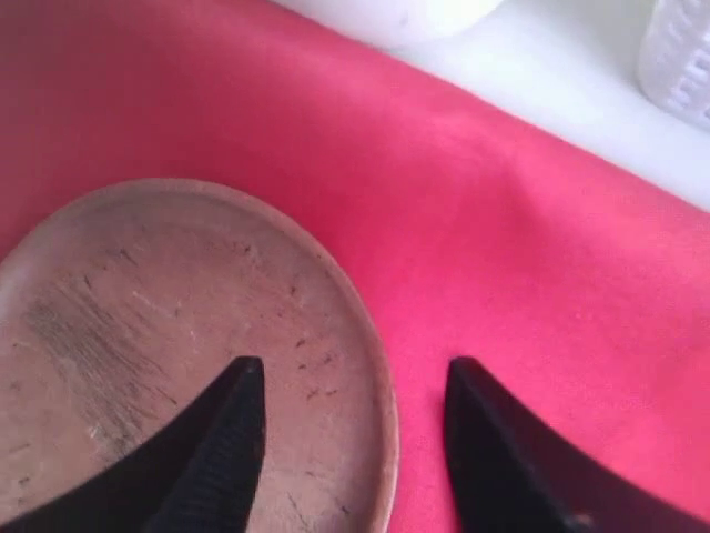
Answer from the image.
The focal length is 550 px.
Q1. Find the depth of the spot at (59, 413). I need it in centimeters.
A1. 17.7

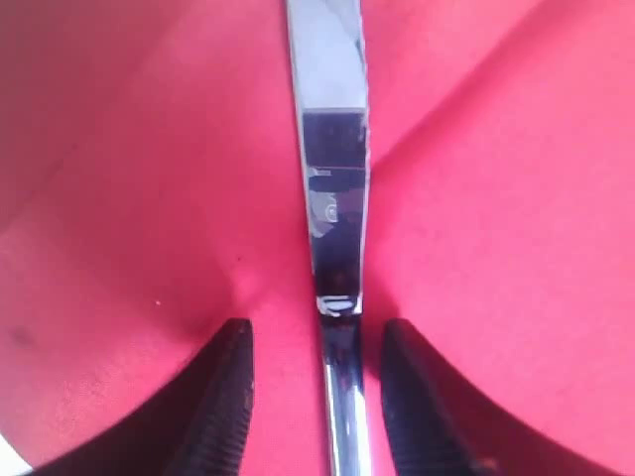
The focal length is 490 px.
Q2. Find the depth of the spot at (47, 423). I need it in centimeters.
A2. 13.5

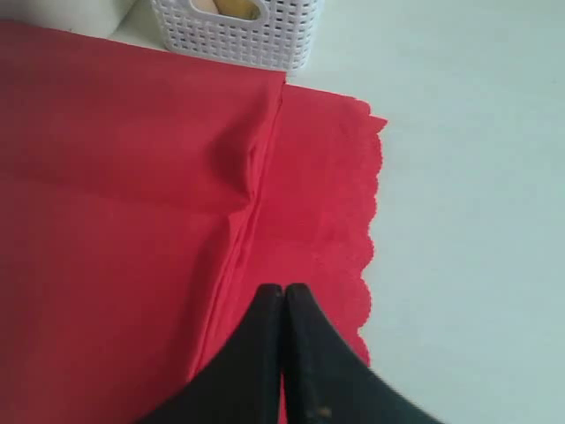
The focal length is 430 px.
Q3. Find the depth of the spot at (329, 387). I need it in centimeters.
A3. 7.1

